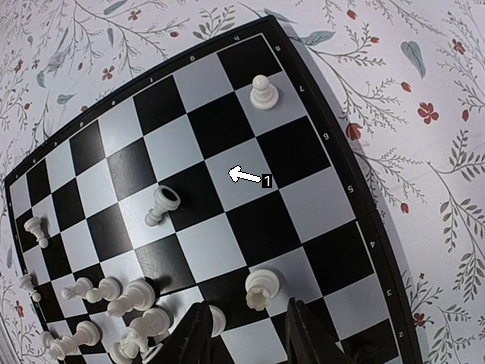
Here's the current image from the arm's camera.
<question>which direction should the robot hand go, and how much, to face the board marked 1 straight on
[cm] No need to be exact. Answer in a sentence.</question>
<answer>Aiming the tool tip at the board marked 1 without moving forward requires 1cm left and 3cm up.</answer>
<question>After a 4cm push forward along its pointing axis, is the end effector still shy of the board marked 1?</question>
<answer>yes</answer>
